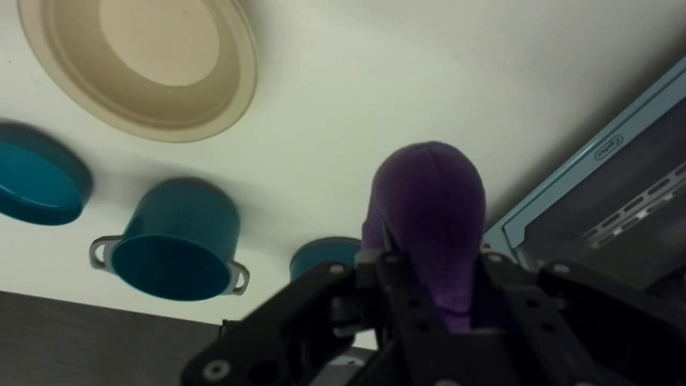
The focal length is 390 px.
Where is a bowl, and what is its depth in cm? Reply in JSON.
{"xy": [148, 59], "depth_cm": 31.9}
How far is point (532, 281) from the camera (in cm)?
12.1
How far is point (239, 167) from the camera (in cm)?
40.1
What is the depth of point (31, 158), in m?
0.391
